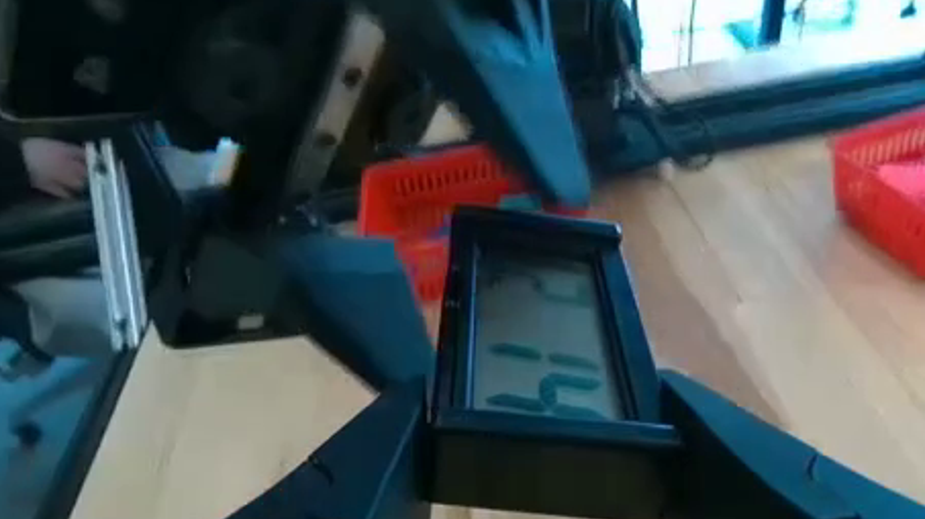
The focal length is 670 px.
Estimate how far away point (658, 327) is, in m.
0.418
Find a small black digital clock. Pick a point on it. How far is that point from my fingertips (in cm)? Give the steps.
Where the fingertips would meet: pixel (554, 397), depth ≈ 10.9 cm
Small black digital clock: pixel (546, 374), depth ≈ 10.1 cm
Forward = object depth - fingertip depth = 10.1 - 10.9 = -0.8 cm
Right of the fingertips ≈ -0.2 cm
Down from the fingertips ≈ -0.5 cm
Straight-line distance = √(forward² + right² + down²) = √((-0.8)² + (-0.2)² + (-0.5)²) = 1.0 cm
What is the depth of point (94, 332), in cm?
109.0
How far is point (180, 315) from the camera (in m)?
0.189
